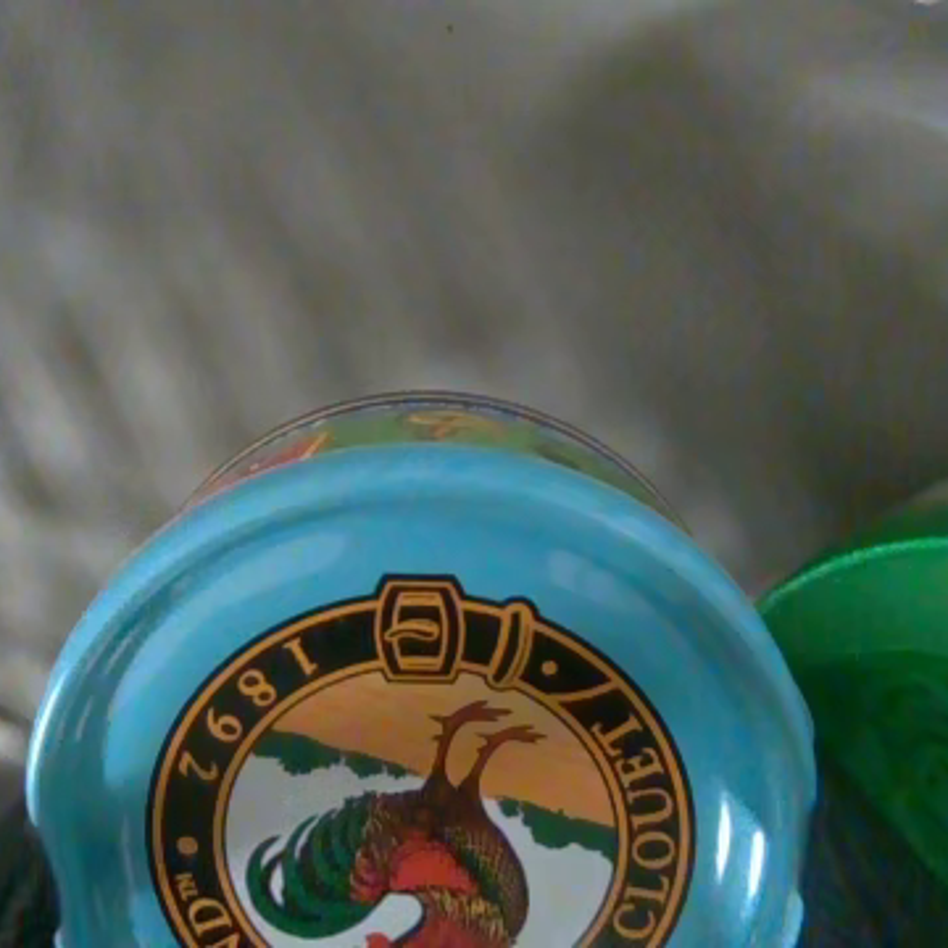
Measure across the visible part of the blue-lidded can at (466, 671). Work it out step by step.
Real span ≈ 6.3 cm
Edge pixels: (53, 671), (786, 671)
Span in pixels = 786 − 53 = 733 px
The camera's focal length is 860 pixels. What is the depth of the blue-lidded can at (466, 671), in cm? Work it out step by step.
Distance from the camera = focal length × real span / span in pixels = 860 × 6.3 / 733 = 7.4 cm
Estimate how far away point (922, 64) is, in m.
0.155
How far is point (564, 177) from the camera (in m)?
0.174
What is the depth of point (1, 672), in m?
0.211
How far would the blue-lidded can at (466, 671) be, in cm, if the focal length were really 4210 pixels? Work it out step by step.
Distance from the camera = focal length × real span / span in pixels = 4210 × 6.3 / 733 = 36.2 cm
